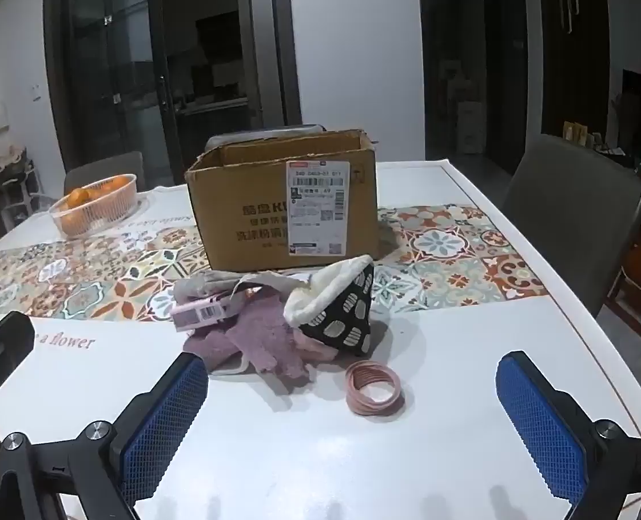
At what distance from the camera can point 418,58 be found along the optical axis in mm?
1400

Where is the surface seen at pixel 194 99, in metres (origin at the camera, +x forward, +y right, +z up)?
(3.570, -1.482, 1.814)

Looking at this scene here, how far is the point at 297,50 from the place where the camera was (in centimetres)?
142.2

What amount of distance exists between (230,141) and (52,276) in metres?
0.59

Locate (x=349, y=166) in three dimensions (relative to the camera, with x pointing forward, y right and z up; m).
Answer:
(0.398, 0.032, 0.108)

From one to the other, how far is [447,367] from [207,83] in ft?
13.26

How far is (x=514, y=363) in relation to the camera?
3.56 inches

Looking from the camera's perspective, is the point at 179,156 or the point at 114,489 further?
the point at 179,156

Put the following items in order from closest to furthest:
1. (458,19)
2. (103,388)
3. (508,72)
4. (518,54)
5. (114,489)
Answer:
(114,489) < (103,388) < (518,54) < (508,72) < (458,19)

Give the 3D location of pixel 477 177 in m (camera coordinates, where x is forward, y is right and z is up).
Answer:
(2.867, 1.389, 0.738)

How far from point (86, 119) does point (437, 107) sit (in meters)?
3.30

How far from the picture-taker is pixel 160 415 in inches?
3.11

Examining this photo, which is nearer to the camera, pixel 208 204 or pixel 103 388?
pixel 103 388

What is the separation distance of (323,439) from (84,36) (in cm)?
239.2

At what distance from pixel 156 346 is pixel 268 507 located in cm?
23.1

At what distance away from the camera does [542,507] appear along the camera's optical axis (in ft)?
0.54

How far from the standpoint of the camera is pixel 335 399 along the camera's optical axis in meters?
0.29

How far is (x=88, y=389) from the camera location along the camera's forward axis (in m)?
0.31

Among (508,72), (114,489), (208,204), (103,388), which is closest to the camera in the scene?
(114,489)

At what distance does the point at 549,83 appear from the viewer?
194.5 centimetres

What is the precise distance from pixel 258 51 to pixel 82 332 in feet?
5.53

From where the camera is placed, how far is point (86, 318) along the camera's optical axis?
0.42 metres
